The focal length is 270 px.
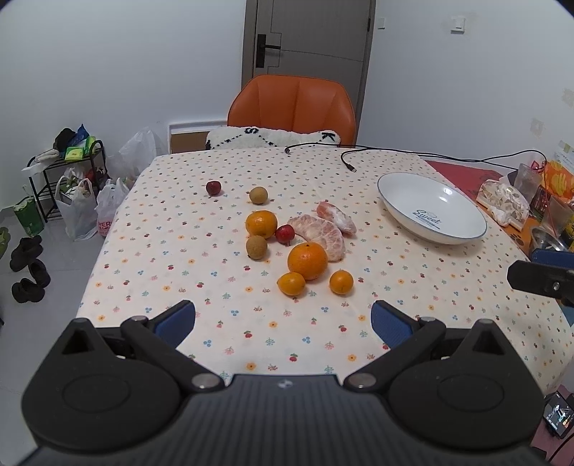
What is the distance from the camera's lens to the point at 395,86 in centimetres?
132.9

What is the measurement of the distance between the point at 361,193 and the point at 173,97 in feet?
5.064

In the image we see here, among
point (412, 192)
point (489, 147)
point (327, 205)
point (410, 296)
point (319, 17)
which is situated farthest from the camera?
point (319, 17)

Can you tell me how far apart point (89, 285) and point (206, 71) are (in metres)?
1.622

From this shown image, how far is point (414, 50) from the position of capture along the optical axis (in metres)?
1.082

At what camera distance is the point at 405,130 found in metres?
1.331

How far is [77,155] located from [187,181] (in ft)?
4.784

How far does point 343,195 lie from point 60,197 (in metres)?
1.723

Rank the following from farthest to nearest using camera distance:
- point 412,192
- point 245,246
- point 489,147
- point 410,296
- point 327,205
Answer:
point 489,147 > point 412,192 > point 327,205 > point 245,246 > point 410,296

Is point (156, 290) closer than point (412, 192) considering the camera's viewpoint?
Yes

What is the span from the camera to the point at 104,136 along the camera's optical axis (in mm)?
1433

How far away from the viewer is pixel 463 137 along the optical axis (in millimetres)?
940

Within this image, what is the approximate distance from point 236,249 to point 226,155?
0.316 meters

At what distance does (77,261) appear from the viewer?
1.225 meters

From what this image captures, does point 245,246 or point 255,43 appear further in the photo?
point 255,43

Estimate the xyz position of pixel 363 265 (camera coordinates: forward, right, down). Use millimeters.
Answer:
(312, 94, 31)

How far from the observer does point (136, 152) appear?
4.443ft

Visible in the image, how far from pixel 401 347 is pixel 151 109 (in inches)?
73.44

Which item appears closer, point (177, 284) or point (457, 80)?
point (177, 284)

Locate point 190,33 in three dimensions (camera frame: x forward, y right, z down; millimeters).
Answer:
(1202, -583, -1266)

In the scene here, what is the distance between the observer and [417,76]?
1123 millimetres

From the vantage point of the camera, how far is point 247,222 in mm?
324

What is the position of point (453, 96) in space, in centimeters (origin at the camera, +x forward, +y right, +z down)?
(92.9, 78.8, -67.0)
